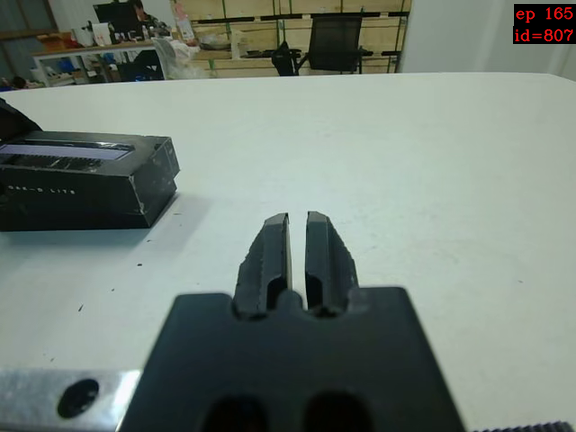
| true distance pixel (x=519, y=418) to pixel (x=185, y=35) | 133.9 inches. |
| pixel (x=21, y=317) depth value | 4.6 inches. |
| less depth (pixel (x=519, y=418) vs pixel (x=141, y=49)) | Pixel (x=519, y=418). |
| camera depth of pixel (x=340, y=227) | 6.5 inches. |
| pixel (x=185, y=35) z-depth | 102.1 inches. |
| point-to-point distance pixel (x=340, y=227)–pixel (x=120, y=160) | 5.4 inches. |
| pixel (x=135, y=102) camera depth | 17.9 inches. |
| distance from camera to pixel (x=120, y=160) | 6.3 inches. |
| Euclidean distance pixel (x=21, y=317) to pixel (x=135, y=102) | 17.8 inches. |
